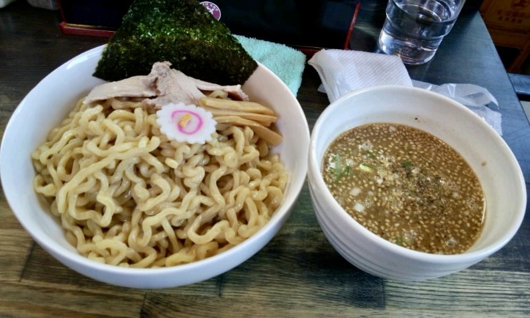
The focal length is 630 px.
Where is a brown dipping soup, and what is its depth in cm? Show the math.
Position in the image: (406, 187)
Endpoints: (329, 146), (480, 228)
Span in pixels = sqrt((480 - 329)^2 + (228 - 146)^2) = 172 px
Physical span ≈ 11.9 cm
Distance from the camera = focal length * physical span / span in pixels = 630 * 11.9 / 172 = 43.6 cm
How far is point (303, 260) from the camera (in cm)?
44.9
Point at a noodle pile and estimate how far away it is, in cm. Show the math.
Position in the image: (153, 185)
Endpoints: (36, 169), (280, 201)
Span in pixels = sqrt((280 - 36)^2 + (201 - 169)^2) = 246 px
Physical span ≈ 17.2 cm
Distance from the camera = focal length * physical span / span in pixels = 630 * 17.2 / 246 = 44.0 cm
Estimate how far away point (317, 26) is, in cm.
58.8
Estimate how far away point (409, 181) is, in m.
0.437
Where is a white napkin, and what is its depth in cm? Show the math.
Position in the image: (356, 71)
Endpoints: (307, 61), (408, 73)
Span in pixels = sqrt((408 - 307)^2 + (73 - 61)^2) = 102 px
Physical span ≈ 9.4 cm
Distance from the camera = focal length * physical span / span in pixels = 630 * 9.4 / 102 = 58.1 cm
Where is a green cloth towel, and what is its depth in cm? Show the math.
Position in the image: (277, 59)
Endpoints: (234, 35), (301, 76)
Span in pixels = sqrt((301 - 234)^2 + (76 - 35)^2) = 79 px
Physical span ≈ 7.4 cm
Distance from the camera = focal length * physical span / span in pixels = 630 * 7.4 / 79 = 59.0 cm
